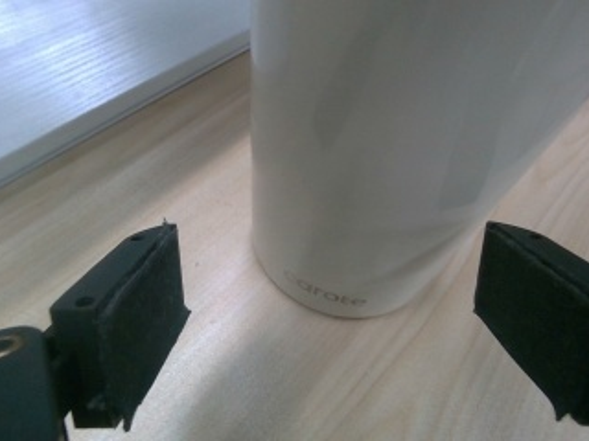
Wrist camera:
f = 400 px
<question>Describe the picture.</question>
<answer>A pale, smooth cylindrical object with small lettering near its base stands on a light wood-grain surface between two black gripper fingers.</answer>
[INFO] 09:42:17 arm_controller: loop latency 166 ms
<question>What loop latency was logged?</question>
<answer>The logged loop latency was 166 ms.</answer>
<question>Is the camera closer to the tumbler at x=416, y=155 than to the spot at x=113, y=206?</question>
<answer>yes</answer>
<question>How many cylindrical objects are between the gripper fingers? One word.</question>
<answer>One</answer>
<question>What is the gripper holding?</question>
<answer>Nothing</answer>
